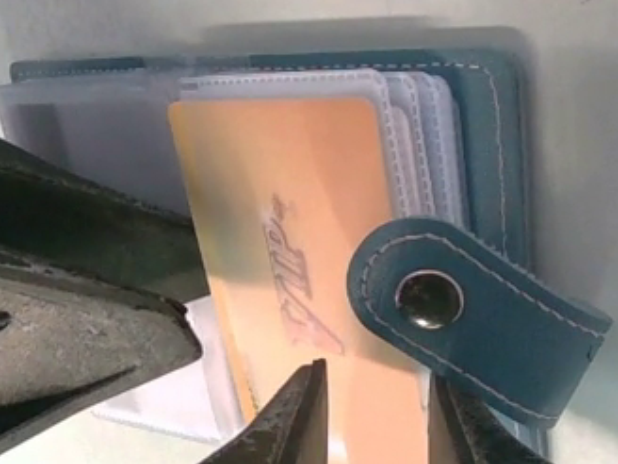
Q: Does this frame include the blue snap strap?
A: yep
Q: Where in the image can you see the card holder?
A: (496, 148)
